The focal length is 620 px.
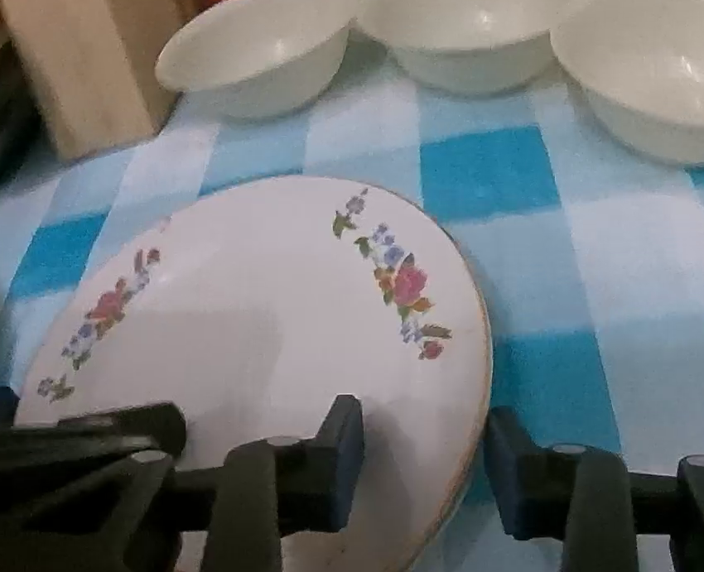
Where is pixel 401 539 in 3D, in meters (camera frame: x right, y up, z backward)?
(0.010, -0.057, -0.130)

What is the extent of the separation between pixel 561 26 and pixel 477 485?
0.183 metres

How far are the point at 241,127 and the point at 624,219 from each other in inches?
8.05

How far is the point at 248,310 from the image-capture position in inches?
8.01

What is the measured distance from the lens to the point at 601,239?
212 millimetres

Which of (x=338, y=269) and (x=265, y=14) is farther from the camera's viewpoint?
(x=265, y=14)

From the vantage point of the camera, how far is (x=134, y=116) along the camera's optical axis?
1.091ft

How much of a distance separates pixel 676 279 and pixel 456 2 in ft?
0.659

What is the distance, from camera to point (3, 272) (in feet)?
1.009

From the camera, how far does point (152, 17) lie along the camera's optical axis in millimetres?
340

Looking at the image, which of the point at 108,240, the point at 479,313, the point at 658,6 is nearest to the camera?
the point at 479,313

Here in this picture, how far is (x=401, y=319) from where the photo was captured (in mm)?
170

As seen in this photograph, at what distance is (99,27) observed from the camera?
0.982ft

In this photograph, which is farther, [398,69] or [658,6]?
[398,69]

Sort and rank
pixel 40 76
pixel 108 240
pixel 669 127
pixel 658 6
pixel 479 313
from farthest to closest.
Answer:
pixel 40 76 → pixel 108 240 → pixel 658 6 → pixel 669 127 → pixel 479 313

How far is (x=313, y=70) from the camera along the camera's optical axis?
0.289 meters

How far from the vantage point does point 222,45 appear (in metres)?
0.339

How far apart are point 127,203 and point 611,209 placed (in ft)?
0.776

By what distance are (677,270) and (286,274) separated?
135mm

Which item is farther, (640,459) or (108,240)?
(108,240)

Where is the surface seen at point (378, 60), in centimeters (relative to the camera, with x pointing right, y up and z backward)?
(1.3, 12.6, -33.0)

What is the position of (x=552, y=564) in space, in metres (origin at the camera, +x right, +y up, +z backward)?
(0.052, -0.076, -0.149)

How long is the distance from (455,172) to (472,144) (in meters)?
0.020
